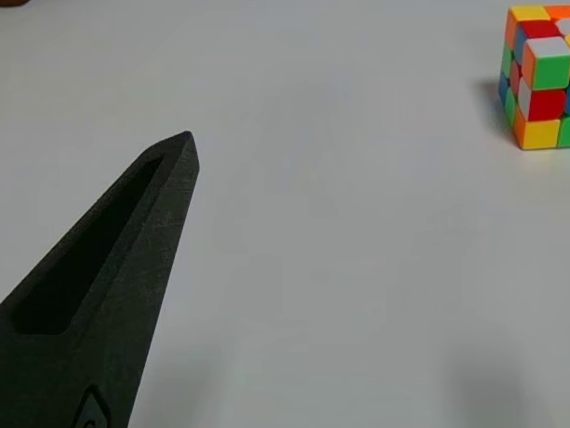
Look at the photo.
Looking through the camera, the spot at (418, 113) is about 0.35 m away.
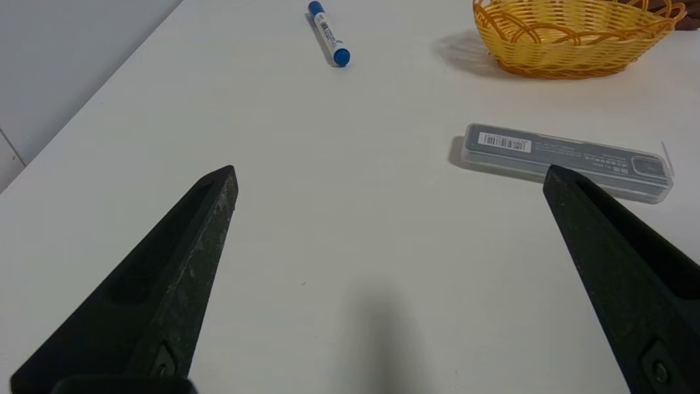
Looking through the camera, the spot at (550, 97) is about 0.35 m away.
